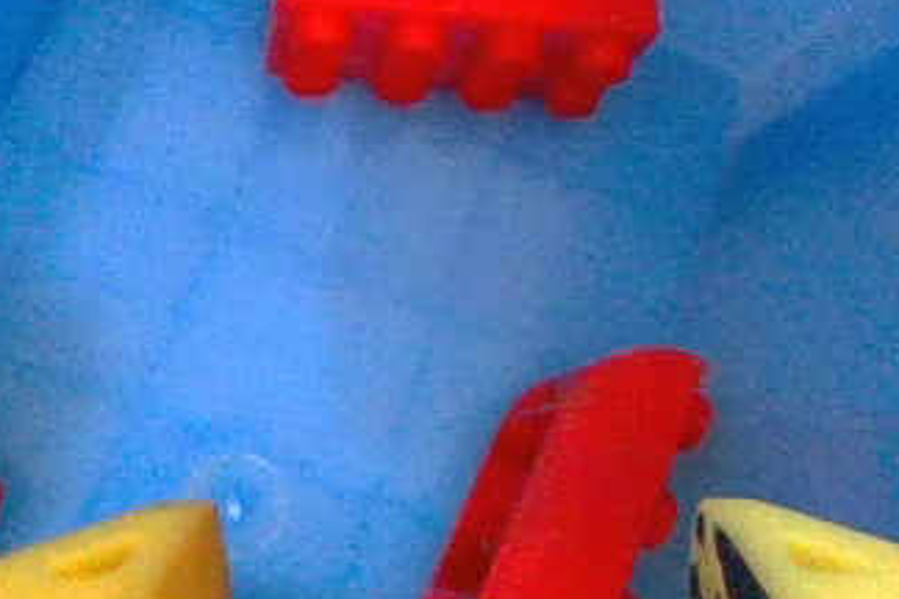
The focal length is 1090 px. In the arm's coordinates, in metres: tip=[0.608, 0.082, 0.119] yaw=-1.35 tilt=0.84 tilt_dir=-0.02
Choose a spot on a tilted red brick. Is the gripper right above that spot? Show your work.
Tilted red brick: at (564, 558)
Spot straight below the gripper: (317, 553)
Error right in the picture ≈ 0.031 m
Error up in the picture ≈ -0.001 m
Picture right, in the arm's axes = (cos(yaw), sin(yaw)) = (cos(-1.35), sin(-1.35)) = (0.219, -0.976)
Picture up, in the arm's axes = (-sin(yaw), cos(yaw)) = (0.976, 0.219)
Move = error right × picture right + error up × picture up = 0.031 × (0.219, -0.976) + (-0.001) × (0.976, 0.219) = (0.006, -0.030) m
Target = tip + move = (0.608, 0.082) + (0.006, -0.030) = (0.614, 0.052) m
Distance to move = √(0.006² + (-0.030)²) = 0.031 m
Lined up (within 0.02 m)? 0.031 ≥ 0.02, so no
